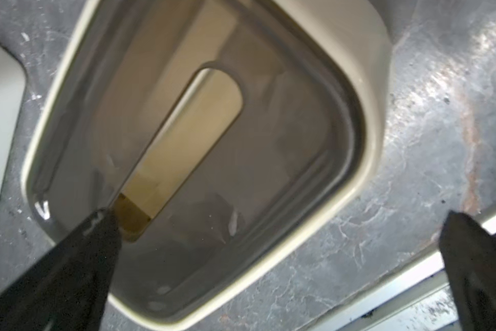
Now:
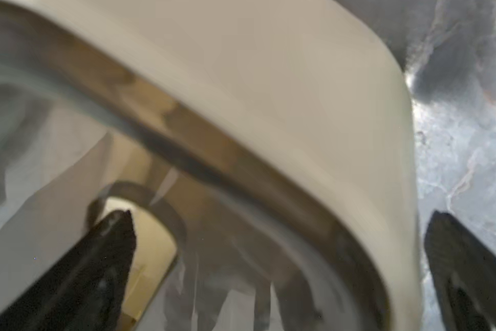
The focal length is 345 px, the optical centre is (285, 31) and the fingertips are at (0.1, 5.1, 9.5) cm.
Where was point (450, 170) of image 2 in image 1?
[408, 126]
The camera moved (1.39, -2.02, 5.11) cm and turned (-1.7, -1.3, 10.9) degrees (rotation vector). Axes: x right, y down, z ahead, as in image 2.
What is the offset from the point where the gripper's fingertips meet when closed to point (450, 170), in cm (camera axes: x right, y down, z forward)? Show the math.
In image 1: (408, 126)
Lens distortion: small
Corrected for the turn = (408, 126) rotated by (1.7, 1.3, -10.9) degrees = (431, 90)
Shift in y = 90 - 170 = -80 px
Pixels from centre = 90 - 31 = 59 px
Depth = (focal length × move down - pixels from centre × move ahead) / shift = (345 × (-2.02) - 59 × 5.11) / (-80) = (-696.9 - 301.49) / (-80) = -998.39 / (-80) = 12.5 cm
Right of the camera ≈ 6.0 cm
Down from the camera ≈ 4.7 cm
Offset = (right, down, depth) - fingertips = (6.0, 4.7, 12.5) - (0.1, 5.1, 9.5) = (5.9, -0.4, 3.0) cm
Between the fingers? no
